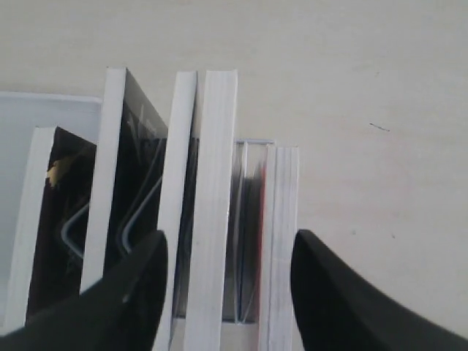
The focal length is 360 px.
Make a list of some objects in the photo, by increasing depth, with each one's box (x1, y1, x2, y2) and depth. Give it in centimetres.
white book: [258, 147, 299, 351], 17.9 cm
white book: [184, 71, 238, 351], 18.1 cm
white book: [154, 72, 197, 351], 18.6 cm
white book: [3, 127, 96, 333], 19.6 cm
white book: [81, 68, 167, 291], 21.3 cm

